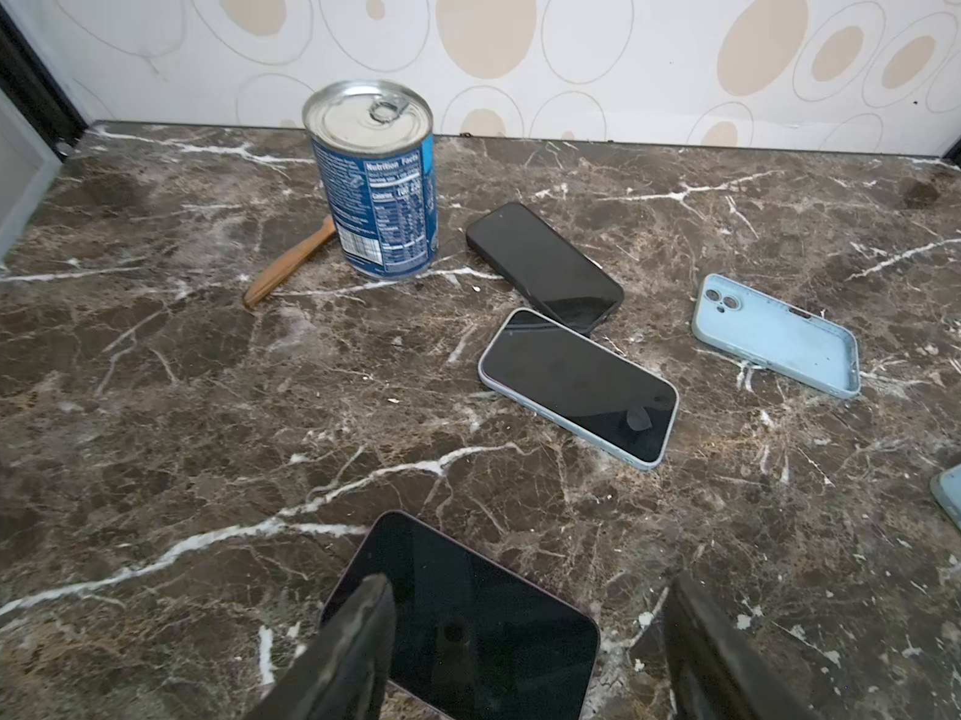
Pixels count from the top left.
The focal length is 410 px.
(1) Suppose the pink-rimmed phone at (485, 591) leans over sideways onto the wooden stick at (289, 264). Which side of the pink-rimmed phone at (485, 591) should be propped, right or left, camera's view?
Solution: left
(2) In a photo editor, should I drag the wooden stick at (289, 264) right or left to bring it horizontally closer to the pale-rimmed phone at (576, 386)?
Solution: right
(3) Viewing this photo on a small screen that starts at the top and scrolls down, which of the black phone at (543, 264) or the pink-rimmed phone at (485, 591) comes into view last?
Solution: the pink-rimmed phone
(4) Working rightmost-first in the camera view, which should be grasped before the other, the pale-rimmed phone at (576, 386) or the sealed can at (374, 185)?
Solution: the pale-rimmed phone
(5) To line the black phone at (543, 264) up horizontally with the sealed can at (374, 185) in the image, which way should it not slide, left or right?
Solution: right
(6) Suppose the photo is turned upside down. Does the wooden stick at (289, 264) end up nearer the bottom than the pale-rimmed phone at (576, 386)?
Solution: yes
